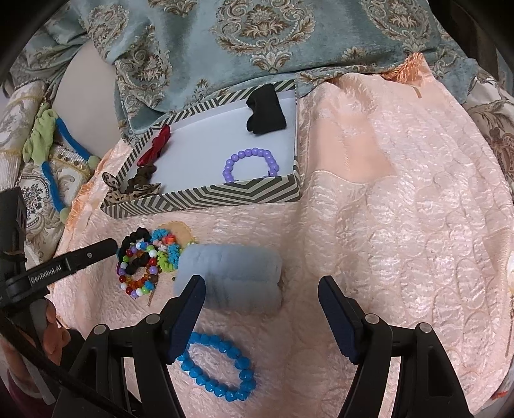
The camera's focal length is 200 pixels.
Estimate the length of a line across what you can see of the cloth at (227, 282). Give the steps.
Real span: about 4.2 cm
Edges: (226, 309), (230, 245)
Span in pixels = sqrt((230 - 226)^2 + (309 - 245)^2) = 64 px
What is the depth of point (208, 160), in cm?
25.8
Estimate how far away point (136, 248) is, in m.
0.209
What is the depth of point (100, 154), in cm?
61.9
